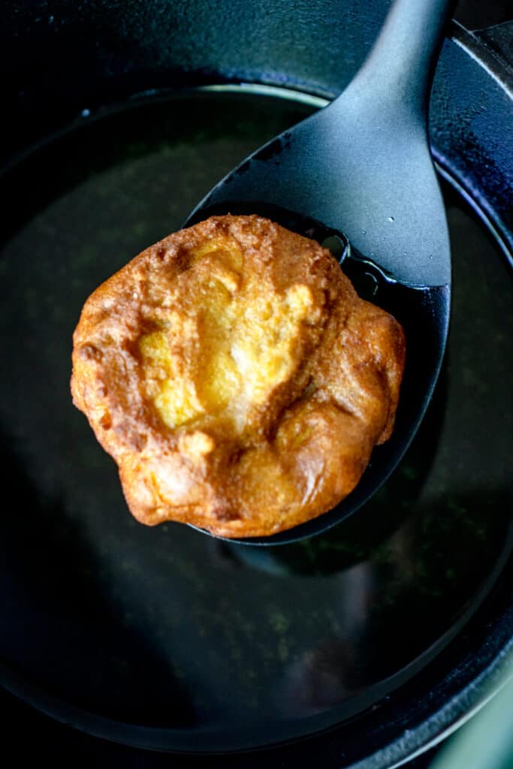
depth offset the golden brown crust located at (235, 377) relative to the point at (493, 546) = -51 mm
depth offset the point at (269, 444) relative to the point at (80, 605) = -50 mm
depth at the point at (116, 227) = 366 mm
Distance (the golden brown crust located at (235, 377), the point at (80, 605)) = 97 mm
